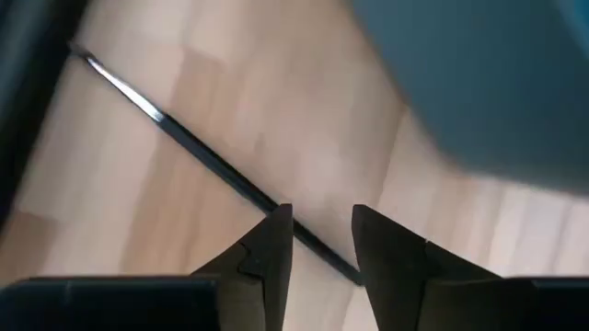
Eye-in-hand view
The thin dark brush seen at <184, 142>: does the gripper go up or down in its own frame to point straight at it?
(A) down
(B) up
(B)
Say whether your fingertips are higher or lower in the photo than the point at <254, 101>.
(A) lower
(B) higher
(A)
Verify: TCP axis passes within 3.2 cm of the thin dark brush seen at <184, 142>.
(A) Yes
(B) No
(B)
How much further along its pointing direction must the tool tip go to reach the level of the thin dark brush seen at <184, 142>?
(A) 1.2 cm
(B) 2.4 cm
(A)
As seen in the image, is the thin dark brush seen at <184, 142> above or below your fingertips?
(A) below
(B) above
(B)
